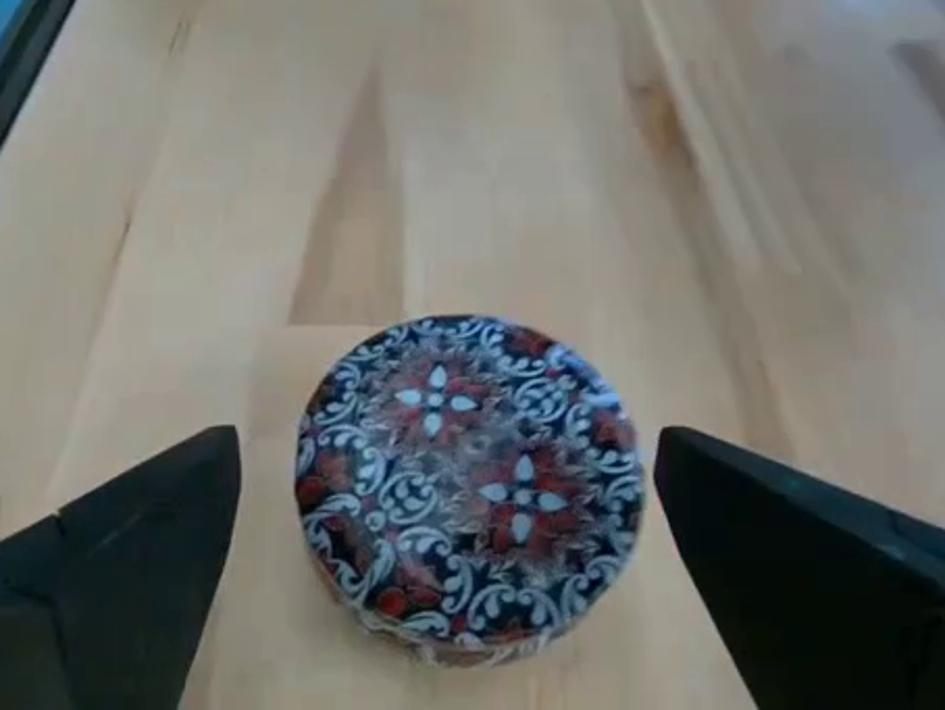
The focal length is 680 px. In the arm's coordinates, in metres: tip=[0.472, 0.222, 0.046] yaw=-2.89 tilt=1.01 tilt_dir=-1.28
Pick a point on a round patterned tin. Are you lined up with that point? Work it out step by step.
Round patterned tin: at (463, 477)
Spot straight below the gripper: (465, 458)
Gap right in the image ≈ -0.001 m
Gap up in the image ≈ -0.004 m
Image right, in the arm's axes = (cos(yaw), sin(yaw)) = (cos(-2.89), sin(-2.89)) = (-0.969, -0.249)
Image up, in the arm's axes = (-sin(yaw), cos(yaw)) = (0.249, -0.969)
Move = gap right × image right + gap up × image up = -0.001 × (-0.969, -0.249) + (-0.004) × (0.249, -0.969) = (0.000, 0.004) m
New position = tip + move = (0.472, 0.222) + (0.000, 0.004) = (0.472, 0.226) m
Distance to move = √(0.000² + 0.004²) = 0.004 m
Lined up (within 0.02 m)? 0.004 < 0.02, so yes
